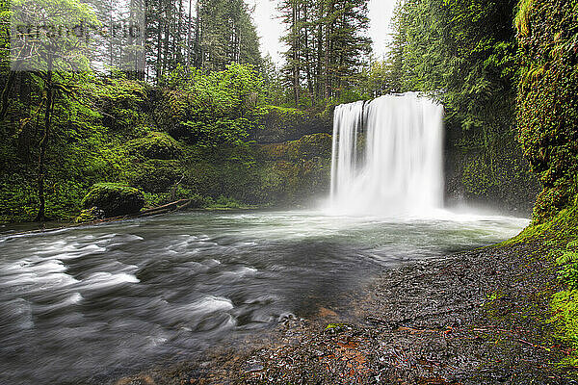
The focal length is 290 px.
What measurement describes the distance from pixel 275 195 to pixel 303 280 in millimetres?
13322

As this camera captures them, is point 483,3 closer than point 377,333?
No

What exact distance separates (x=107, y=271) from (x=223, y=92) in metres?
13.5

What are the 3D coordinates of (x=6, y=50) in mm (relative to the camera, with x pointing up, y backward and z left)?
(4011, -8055, 7982)

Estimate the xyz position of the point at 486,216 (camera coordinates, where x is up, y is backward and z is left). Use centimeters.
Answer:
(-86, -1034, -718)

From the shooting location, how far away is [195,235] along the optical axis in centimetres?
740

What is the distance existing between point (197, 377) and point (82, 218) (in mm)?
9533

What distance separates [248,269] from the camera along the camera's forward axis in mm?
4344

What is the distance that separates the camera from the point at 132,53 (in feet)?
90.5

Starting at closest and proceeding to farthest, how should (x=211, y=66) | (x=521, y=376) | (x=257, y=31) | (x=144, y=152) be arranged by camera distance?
(x=521, y=376)
(x=144, y=152)
(x=211, y=66)
(x=257, y=31)

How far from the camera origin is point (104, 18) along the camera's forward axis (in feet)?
101

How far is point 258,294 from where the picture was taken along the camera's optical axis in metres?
3.25

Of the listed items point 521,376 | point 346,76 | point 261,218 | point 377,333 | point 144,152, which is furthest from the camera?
point 346,76

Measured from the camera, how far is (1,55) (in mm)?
8242

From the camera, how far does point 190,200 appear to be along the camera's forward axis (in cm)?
1498

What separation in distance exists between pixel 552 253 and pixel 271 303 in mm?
2915

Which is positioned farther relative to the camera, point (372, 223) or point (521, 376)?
point (372, 223)

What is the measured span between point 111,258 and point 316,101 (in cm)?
1890

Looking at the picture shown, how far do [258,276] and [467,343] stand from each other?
8.70ft

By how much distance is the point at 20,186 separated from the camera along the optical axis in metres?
9.17

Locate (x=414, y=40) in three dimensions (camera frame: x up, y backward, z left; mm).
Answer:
(6111, -11492, -5064)

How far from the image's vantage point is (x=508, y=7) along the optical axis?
775cm

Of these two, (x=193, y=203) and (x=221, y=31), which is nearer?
(x=193, y=203)
